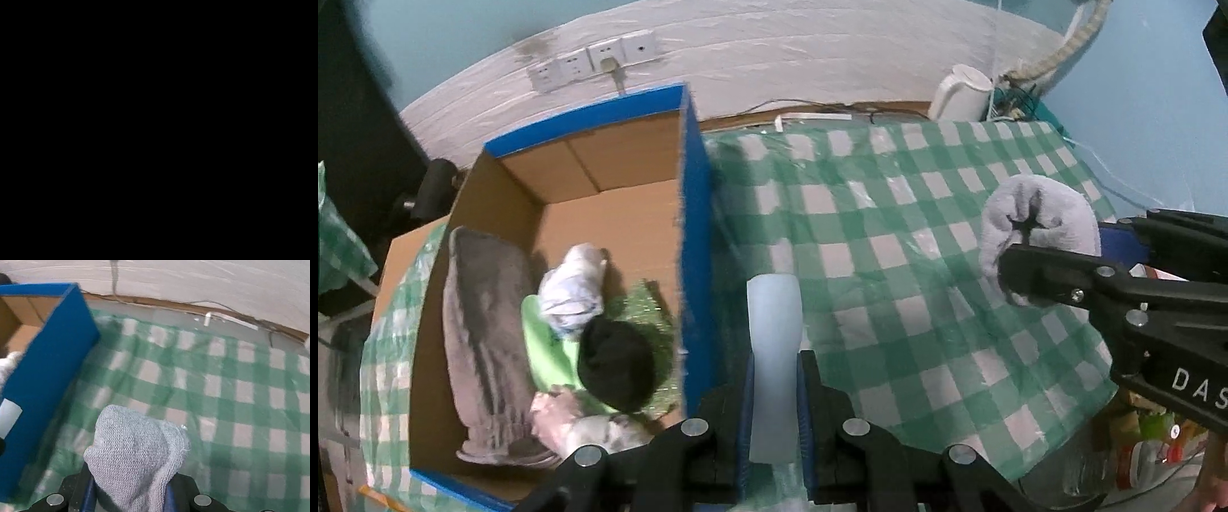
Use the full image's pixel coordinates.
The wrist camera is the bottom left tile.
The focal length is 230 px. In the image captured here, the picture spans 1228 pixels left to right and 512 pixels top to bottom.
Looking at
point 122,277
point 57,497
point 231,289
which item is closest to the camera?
point 57,497

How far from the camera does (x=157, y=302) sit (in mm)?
945

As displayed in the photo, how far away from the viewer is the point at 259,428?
1.011 feet

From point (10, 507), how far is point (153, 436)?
0.879 feet

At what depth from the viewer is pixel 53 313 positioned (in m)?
0.246

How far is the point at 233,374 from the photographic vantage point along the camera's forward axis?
345mm

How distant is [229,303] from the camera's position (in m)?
0.862

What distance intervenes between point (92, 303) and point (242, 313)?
67.0 centimetres

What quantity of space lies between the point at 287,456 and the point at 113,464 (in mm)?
298

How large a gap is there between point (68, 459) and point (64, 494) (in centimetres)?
20.8

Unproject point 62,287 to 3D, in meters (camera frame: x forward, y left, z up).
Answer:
(0.285, 0.127, 0.143)

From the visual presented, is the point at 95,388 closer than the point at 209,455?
No

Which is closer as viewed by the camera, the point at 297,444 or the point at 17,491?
the point at 17,491

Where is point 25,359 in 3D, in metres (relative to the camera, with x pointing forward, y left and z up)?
(0.221, 0.141, 0.031)

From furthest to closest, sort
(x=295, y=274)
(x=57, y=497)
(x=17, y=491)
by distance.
1. (x=295, y=274)
2. (x=17, y=491)
3. (x=57, y=497)

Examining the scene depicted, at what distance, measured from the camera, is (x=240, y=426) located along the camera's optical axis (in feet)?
1.018

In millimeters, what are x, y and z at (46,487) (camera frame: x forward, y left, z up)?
(240, 133, -126)

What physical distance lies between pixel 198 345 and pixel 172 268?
1.900 feet

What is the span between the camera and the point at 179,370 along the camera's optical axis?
0.347 m

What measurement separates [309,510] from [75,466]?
1.111ft

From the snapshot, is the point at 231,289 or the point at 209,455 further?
the point at 231,289

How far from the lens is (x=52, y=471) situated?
25.2cm

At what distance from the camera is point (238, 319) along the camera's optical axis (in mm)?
895
